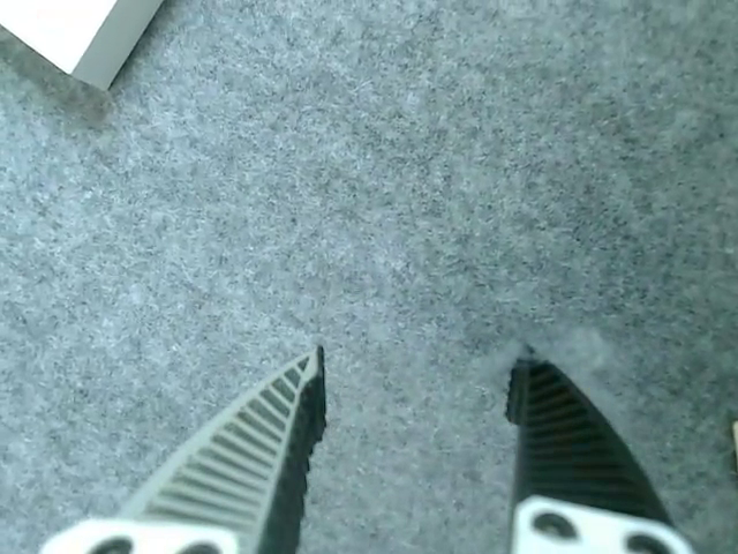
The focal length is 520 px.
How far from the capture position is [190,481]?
3.35 inches

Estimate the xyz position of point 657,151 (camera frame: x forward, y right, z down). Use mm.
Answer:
(178, 99, -43)

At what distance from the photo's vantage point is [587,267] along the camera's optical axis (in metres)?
0.184

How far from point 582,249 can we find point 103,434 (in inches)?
7.63

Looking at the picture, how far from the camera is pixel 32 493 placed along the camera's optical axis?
209 millimetres

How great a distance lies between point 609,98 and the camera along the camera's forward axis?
0.178 m

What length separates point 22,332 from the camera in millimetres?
203

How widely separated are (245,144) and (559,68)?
0.371 ft

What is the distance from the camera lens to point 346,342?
0.634ft

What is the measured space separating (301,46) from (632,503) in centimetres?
16.9

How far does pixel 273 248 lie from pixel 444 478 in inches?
4.21

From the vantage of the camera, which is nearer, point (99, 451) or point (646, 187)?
point (646, 187)

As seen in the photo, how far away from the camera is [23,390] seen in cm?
20.5

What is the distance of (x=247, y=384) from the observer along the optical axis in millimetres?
199

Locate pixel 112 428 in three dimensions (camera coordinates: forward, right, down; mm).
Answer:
(204, -99, 59)

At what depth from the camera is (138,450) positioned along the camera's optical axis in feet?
0.669

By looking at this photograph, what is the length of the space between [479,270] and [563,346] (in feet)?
0.133

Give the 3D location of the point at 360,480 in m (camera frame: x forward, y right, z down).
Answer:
(0.198, -0.002, 0.077)

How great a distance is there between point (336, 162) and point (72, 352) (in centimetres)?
12.6
